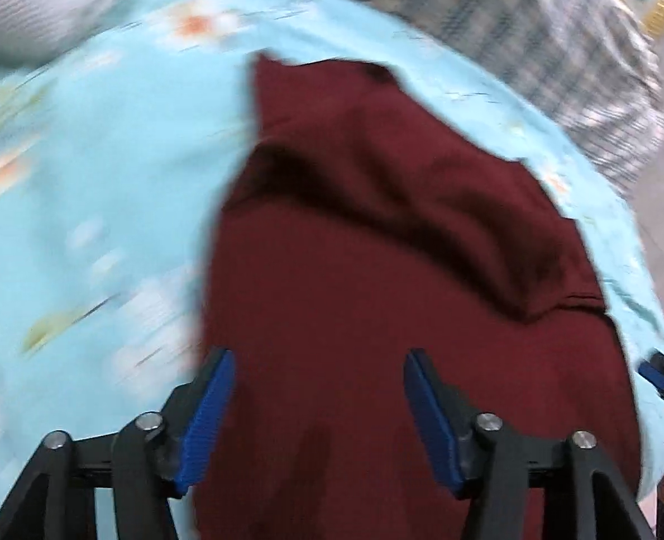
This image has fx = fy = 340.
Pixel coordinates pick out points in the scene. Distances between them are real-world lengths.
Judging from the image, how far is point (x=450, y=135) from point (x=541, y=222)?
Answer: Roughly 13.9 cm.
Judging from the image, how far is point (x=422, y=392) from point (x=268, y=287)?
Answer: Roughly 9.6 cm.
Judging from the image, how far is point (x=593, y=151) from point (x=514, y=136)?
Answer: Roughly 39.6 cm.
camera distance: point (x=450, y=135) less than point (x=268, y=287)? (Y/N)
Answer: N
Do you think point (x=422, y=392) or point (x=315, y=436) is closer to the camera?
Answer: Point (x=422, y=392) is nearer the lens.
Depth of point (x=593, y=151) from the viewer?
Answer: I'd say 64.0 cm.
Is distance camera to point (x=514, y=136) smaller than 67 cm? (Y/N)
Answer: Y
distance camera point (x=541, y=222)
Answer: 25.1 cm from the camera.
